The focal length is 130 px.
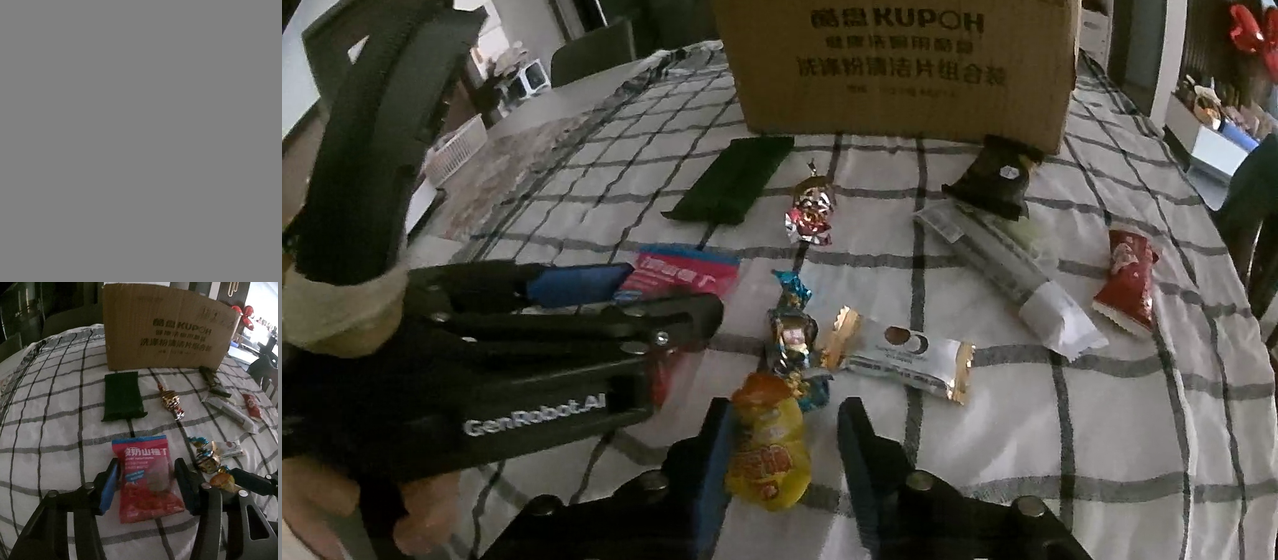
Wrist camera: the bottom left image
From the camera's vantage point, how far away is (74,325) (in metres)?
0.454

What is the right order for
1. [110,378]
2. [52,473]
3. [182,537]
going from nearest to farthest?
[182,537] < [52,473] < [110,378]

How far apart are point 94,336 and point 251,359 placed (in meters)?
3.038

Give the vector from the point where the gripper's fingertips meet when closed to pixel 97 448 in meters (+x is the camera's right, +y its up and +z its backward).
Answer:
(-0.052, 0.012, -0.005)

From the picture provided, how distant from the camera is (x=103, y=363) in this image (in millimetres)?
230

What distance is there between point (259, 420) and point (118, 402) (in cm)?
24.4

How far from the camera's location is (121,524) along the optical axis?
9.0 cm

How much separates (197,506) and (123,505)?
60 mm

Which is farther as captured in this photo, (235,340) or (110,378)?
(235,340)

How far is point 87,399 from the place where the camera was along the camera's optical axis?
173mm

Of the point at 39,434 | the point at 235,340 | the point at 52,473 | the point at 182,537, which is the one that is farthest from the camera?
the point at 235,340

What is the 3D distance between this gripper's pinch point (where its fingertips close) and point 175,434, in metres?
0.046

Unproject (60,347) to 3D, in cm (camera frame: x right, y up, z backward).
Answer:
(-24.5, 22.6, -30.4)

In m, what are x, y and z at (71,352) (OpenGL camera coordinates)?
(-0.171, 0.173, -0.269)

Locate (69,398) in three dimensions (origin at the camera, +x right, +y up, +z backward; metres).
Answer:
(-0.103, 0.035, -0.175)

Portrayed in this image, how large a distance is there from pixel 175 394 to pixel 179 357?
0.313 ft

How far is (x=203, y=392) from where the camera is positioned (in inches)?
7.66

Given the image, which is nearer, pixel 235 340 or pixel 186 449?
pixel 186 449

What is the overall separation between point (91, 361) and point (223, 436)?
0.267m

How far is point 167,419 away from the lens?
0.520 ft

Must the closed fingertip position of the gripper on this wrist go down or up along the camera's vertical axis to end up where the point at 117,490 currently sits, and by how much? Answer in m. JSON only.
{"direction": "down", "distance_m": 0.024}

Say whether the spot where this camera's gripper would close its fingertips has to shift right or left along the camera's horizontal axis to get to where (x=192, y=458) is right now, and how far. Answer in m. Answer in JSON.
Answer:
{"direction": "right", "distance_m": 0.050}

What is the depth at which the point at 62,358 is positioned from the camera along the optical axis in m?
0.255

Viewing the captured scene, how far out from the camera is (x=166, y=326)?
153mm

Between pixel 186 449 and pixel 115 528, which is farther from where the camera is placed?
pixel 186 449

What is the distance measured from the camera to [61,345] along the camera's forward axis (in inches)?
12.35

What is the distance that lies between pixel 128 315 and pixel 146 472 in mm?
187
